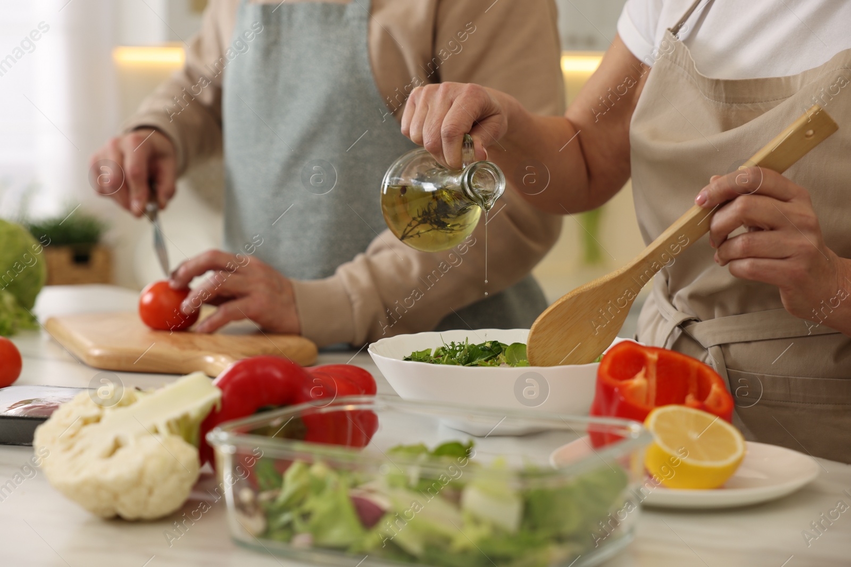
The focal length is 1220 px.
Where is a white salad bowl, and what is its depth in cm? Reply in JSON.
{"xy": [483, 378], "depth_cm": 98.8}
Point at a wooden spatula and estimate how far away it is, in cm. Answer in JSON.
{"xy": [621, 286], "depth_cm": 105.8}
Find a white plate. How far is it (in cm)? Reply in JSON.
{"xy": [736, 490], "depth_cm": 84.4}
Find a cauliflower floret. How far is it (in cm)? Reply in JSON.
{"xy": [127, 449], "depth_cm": 80.4}
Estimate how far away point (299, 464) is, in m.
0.74
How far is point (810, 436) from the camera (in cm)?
113.8
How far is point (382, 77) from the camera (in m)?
1.58
